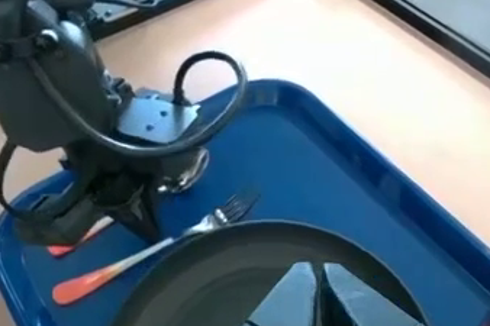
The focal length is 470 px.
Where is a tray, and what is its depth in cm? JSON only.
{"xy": [289, 152], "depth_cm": 51.2}
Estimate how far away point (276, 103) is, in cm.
55.2
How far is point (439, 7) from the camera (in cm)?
228.1
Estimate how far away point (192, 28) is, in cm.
64.2
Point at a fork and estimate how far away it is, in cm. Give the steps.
Position in the image: (76, 289)
Endpoints: (53, 299), (257, 198)
Apparent size = sqrt((257 - 53)**2 + (299 - 198)**2) = 228 px
Real size ~ 20.7 cm
Depth = focal length * real size / apparent size = 470 * 20.7 / 228 = 42.7 cm
